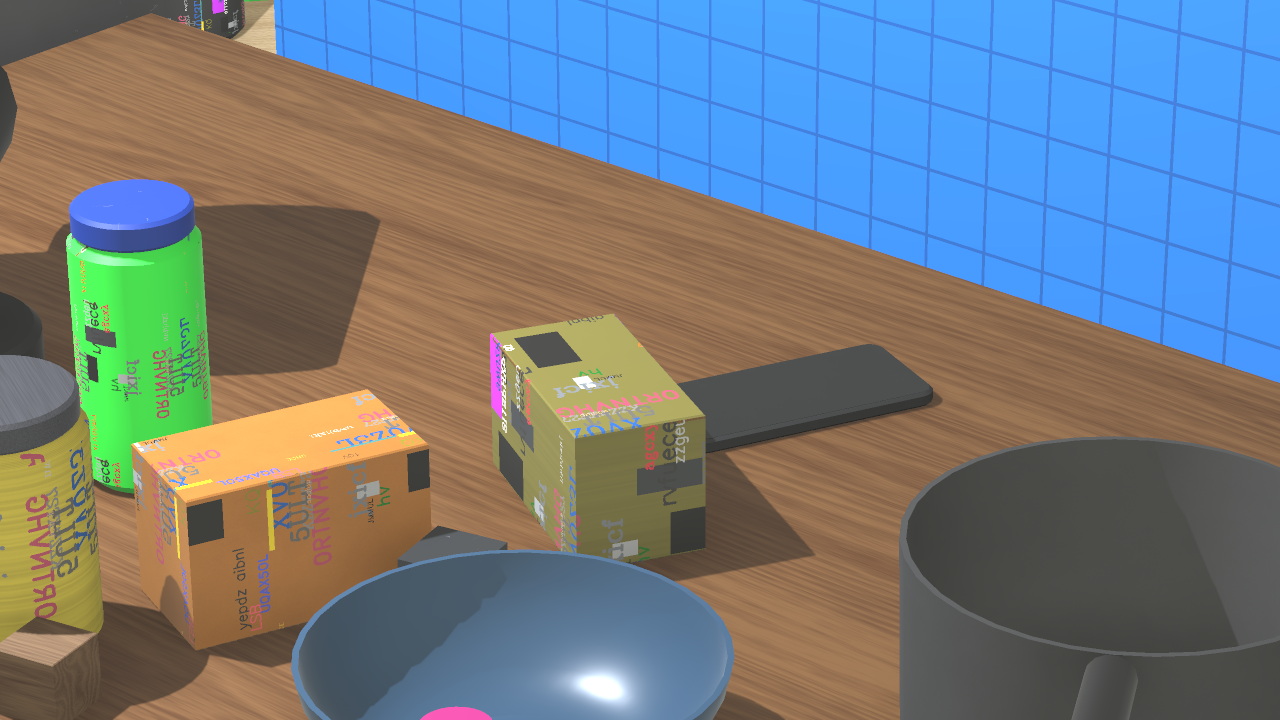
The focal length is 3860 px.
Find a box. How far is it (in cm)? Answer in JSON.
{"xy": [276, 513], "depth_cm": 178.9}
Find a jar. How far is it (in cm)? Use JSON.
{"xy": [137, 319], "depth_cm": 189.4}
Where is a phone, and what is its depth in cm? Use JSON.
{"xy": [804, 395], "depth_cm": 202.1}
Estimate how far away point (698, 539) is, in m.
1.88
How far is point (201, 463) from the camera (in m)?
1.80
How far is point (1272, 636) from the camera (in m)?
1.74
